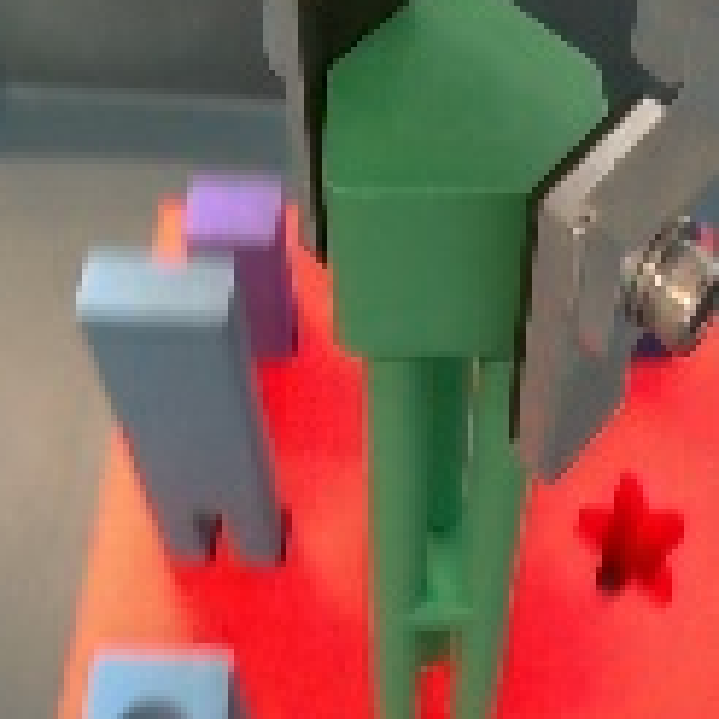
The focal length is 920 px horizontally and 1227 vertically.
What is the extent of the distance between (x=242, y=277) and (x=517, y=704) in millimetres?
144

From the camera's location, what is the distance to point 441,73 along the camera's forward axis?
14.7 centimetres

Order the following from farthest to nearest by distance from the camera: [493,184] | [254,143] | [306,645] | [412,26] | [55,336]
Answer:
[254,143]
[55,336]
[306,645]
[412,26]
[493,184]

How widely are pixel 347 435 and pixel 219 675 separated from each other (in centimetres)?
10.9

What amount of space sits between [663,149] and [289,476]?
0.233m

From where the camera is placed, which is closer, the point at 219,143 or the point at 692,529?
the point at 692,529

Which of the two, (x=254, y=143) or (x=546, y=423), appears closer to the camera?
(x=546, y=423)

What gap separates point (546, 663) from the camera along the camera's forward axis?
291mm

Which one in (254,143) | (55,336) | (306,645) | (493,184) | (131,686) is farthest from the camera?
(254,143)

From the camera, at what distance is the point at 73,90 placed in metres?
0.505

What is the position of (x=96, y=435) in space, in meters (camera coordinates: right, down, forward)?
(-0.113, 0.025, 0.401)

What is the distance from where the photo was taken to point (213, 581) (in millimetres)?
311

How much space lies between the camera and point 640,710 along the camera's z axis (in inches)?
11.08

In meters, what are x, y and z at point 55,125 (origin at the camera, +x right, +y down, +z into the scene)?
(-0.157, -0.090, 0.493)

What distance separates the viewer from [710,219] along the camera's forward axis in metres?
0.443

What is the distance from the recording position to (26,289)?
0.441m

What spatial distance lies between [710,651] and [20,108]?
1.310 ft

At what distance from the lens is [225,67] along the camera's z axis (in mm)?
489

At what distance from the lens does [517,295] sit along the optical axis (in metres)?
0.140

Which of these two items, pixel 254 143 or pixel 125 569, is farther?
pixel 254 143

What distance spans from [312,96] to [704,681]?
8.32 inches

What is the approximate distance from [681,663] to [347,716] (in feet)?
0.361

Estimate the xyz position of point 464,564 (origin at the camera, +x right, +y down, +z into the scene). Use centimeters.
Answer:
(2.4, 3.5, 20.3)
